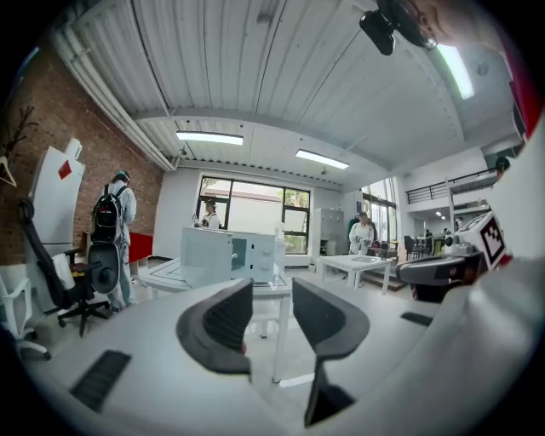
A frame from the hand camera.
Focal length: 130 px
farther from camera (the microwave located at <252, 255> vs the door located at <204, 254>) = The microwave.
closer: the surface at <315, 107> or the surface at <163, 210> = The surface at <315, 107>.
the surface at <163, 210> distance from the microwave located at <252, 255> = 3.7 meters.
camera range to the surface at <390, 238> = 5.1 meters.
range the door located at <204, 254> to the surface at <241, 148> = 2.9 meters.
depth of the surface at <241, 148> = 2.6 meters.
